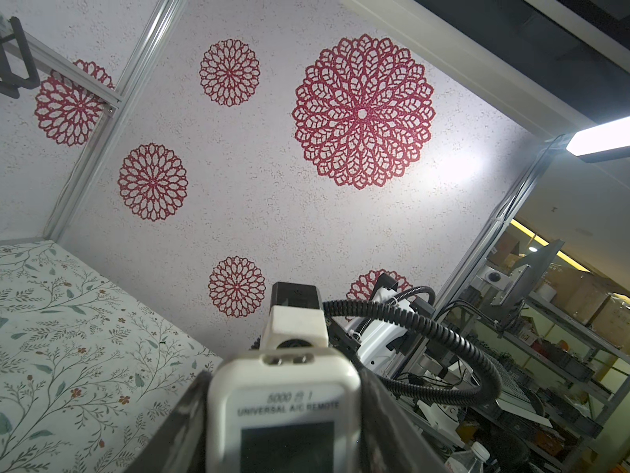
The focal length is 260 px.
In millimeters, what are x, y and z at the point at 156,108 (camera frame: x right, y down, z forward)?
(-453, -342, 704)

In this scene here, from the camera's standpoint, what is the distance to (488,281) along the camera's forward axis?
0.757 meters

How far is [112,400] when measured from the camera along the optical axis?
1.392 ft

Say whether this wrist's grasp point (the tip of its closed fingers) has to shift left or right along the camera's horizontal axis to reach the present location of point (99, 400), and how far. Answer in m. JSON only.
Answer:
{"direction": "left", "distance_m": 0.353}

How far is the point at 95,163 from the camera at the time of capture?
2.247 feet

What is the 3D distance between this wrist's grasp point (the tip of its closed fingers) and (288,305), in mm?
48

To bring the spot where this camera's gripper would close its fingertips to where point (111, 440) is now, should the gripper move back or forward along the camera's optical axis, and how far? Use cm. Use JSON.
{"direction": "forward", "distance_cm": 28.1}

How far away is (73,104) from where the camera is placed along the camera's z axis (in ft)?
1.897

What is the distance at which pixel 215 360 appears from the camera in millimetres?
685

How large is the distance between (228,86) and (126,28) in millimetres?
268

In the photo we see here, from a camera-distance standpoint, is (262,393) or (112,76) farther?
(112,76)

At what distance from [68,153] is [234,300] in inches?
22.72

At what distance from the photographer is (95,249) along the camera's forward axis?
72.4 cm

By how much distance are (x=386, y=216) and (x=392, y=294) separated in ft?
1.213

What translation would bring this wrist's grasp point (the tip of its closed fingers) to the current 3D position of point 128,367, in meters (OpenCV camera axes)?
(-0.367, 0.198, 0.404)

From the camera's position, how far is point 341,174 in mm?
754

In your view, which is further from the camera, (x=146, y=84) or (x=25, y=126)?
(x=146, y=84)

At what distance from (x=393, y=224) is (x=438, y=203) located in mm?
135

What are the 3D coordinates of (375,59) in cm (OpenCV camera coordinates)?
(15.8, -44.9, 73.5)

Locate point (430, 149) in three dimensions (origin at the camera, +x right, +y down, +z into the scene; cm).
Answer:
(31.0, -22.3, 76.5)

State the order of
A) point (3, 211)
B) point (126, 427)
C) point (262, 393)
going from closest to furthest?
point (262, 393) → point (126, 427) → point (3, 211)

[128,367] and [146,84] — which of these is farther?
[146,84]

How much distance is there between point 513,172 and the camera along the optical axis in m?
0.783

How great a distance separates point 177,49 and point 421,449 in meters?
0.923

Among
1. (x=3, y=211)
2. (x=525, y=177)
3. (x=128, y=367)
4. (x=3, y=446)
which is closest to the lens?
(x=3, y=446)

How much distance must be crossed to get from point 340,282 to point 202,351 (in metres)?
0.416

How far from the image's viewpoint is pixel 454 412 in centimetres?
127.8
